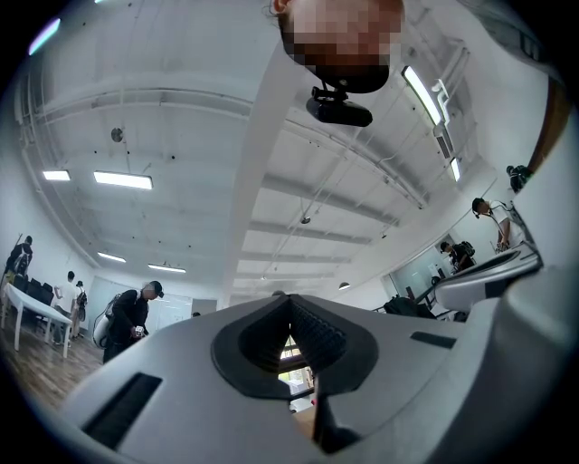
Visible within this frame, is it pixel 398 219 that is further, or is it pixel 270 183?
pixel 398 219

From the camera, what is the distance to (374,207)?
394.7cm

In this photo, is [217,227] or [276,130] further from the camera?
[217,227]

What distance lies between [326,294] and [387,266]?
397.4 cm

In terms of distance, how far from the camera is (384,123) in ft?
5.998

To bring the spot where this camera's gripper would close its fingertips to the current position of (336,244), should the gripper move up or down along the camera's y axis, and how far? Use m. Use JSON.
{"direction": "down", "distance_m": 0.536}

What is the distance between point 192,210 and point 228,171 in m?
1.480

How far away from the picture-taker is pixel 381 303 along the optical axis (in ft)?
16.749

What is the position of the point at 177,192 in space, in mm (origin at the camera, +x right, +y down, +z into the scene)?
(-2463, -821, 2511)

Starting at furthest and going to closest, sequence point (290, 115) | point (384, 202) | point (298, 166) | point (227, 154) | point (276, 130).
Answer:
point (384, 202), point (298, 166), point (227, 154), point (290, 115), point (276, 130)

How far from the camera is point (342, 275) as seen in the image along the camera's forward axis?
6.914m

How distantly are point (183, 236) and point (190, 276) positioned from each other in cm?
207.9

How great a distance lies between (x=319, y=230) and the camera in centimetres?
451.1

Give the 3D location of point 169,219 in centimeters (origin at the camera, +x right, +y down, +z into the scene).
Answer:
(-320.7, -26.2, 301.5)

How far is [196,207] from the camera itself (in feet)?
9.646

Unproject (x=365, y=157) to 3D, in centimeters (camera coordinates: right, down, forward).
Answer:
(145.4, -137.9, 224.7)

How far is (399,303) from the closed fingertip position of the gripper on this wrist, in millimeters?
1585

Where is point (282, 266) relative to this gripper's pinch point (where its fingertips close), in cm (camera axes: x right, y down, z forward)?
(-26.8, 156.3, 569.3)

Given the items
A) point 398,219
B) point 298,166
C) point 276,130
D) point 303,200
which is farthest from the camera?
point 398,219

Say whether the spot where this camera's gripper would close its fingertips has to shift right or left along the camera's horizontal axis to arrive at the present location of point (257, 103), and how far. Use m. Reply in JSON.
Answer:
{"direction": "left", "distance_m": 0.189}

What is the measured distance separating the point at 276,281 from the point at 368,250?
4731mm

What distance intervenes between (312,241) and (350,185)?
2.390 m

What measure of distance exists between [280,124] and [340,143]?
5.601 feet

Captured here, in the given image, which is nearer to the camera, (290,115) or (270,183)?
(290,115)

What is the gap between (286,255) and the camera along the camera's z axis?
5.325m

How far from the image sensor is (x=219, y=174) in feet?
7.992

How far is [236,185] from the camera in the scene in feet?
3.356
